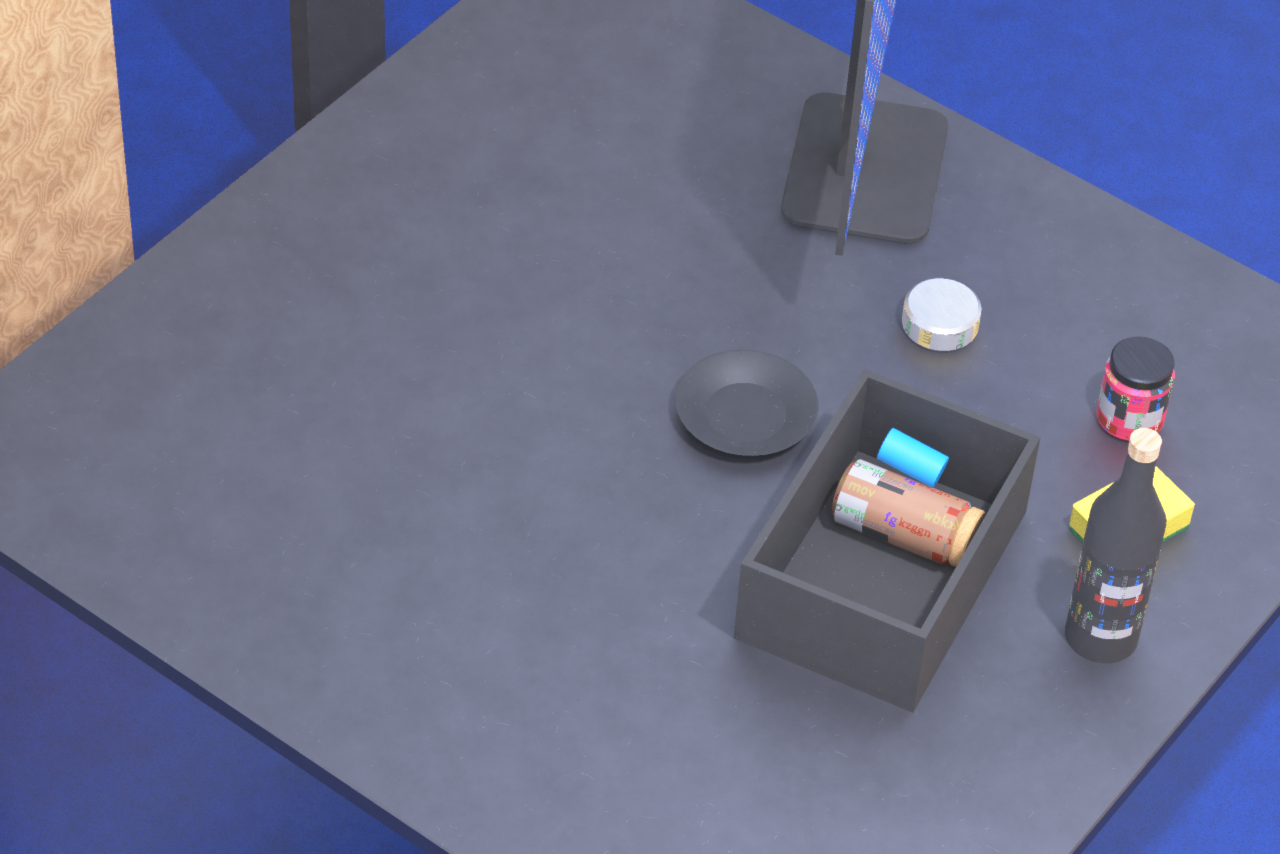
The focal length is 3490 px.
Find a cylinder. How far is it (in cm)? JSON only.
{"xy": [912, 457], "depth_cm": 359.8}
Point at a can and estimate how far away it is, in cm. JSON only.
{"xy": [941, 314], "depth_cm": 382.0}
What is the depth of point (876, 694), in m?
3.504
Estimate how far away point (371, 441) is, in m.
3.708
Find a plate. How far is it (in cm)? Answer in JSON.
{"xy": [747, 402], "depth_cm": 376.3}
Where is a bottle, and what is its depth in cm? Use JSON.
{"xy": [1118, 559], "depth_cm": 342.8}
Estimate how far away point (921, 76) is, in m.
5.196
